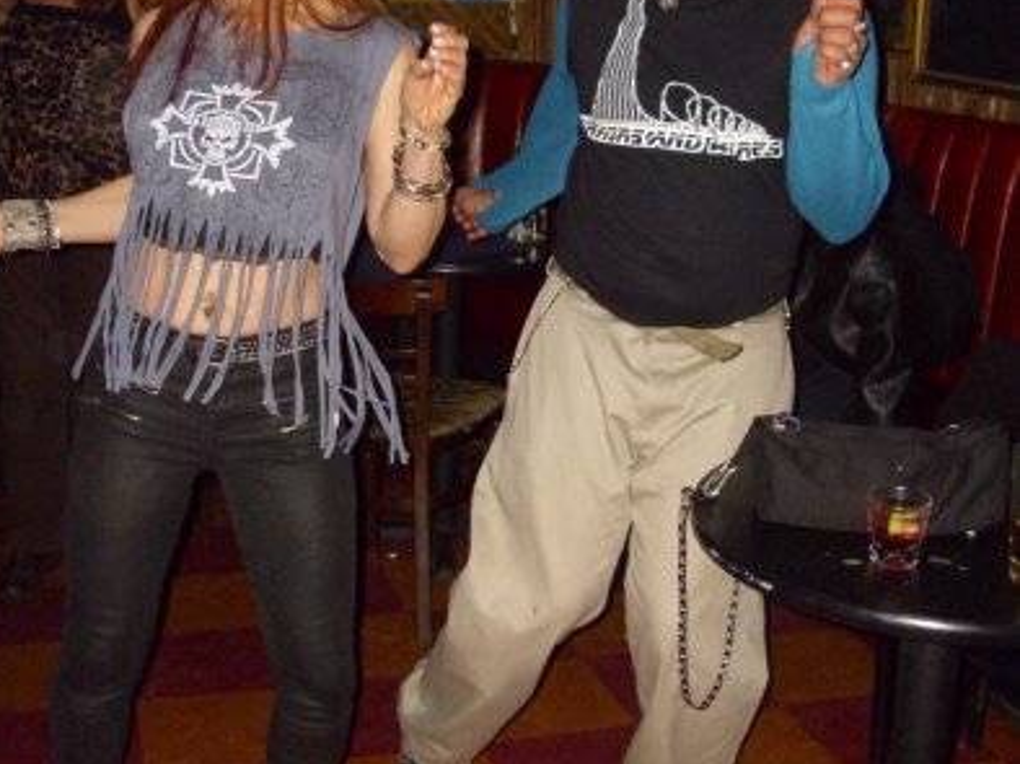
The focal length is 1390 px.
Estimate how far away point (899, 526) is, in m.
1.720
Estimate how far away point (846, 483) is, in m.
1.801
